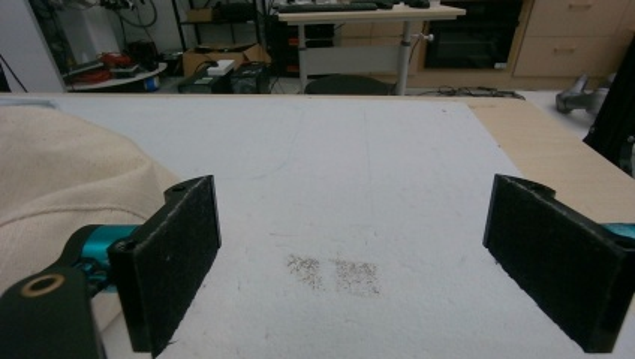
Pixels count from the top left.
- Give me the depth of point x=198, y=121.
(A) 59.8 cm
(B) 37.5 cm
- B
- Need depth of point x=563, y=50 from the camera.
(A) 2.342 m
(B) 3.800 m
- A
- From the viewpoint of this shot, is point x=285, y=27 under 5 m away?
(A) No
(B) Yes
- B
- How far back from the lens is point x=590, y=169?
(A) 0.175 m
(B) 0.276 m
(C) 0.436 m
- B
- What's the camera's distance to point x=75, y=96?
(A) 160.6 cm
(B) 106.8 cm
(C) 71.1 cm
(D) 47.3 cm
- D
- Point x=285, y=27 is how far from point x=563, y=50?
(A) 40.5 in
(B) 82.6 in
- B
